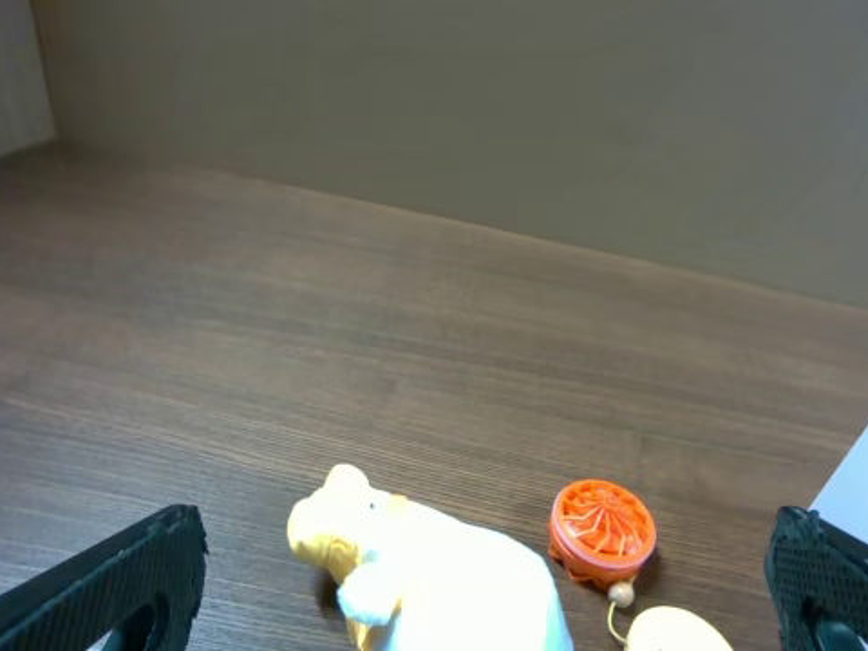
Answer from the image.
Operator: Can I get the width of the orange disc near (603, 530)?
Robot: Around 0.051 m.
